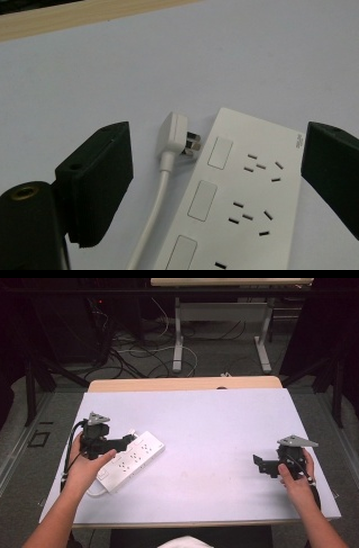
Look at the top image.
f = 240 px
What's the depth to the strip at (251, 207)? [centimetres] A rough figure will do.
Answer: ~18 centimetres
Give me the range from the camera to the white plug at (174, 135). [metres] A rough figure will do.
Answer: ~0.21 metres
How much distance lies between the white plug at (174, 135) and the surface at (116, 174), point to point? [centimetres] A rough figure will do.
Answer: ~12 centimetres
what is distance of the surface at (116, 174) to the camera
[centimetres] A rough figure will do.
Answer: ~9 centimetres
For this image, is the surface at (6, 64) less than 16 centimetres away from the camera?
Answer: no
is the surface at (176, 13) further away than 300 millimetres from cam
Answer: yes
